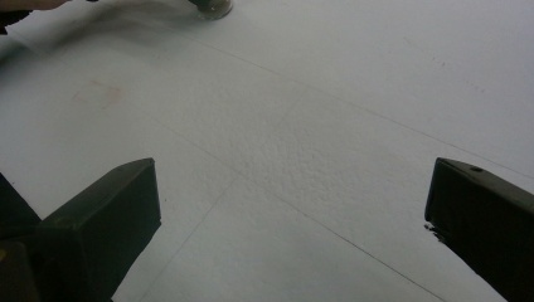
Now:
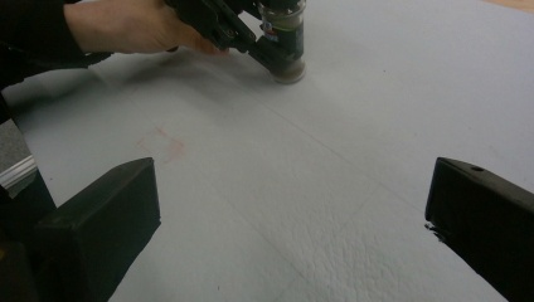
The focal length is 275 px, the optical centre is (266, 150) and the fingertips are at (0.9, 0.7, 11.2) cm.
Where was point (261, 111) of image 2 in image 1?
[194, 47]
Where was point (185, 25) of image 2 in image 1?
out of view
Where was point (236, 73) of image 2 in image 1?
[166, 17]
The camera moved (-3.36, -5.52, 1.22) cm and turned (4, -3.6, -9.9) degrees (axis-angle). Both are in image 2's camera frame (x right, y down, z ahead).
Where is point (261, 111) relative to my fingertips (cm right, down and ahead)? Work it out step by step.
Same point in image 1: (194, 47)
Lens distortion: small
With the camera's turn undone = (194, 47) rotated by (-4, 3.6, 9.9) degrees = (230, 60)
Disparity in y = 60 - 111 = -51 px
Pixels from centre = 60 - 150 = -90 px
Depth = (focal length × move down - pixels from centre × move ahead) / disparity = (275 × (-5.52) - (-90) × 1.22) / (-51) = (-1518 - (-109.8)) / (-51) = -1408.2 / (-51) = 27.6 cm
Right of the camera = (x - centre x) × depth / focal length = (261 - 266) × 27.6 / 275 = -0.5 cm
Down from the camera = (y - centre y) × depth / focal length = (111 - 150) × 27.6 / 275 = -3.9 cm
From the fingertips = (right, down, depth) - fingertips = (-0.5, -3.9, 27.6) - (0.9, 0.7, 11.2) = (-1.4, -4.6, 16.4) cm
Between the fingers? no
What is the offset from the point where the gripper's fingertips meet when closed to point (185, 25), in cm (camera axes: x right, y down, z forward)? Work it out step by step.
Same point in image 1: out of view, so can't triangulate
Depth ≈ 25.1 cm
Right of the camera = (x - centre x) × depth / focal length = (185 - 266) × 25.1 / 275 = -7.4 cm
Down from the camera = (y - centre y) × depth / focal length = (25 - 150) × 25.1 / 275 = -11.4 cm
From the fingertips = (right, down, depth) - fingertips = (-7.4, -11.4, 25.1) - (0.9, 0.7, 11.2) = (-8.3, -12.1, 13.9) cm
Between the fingers? no
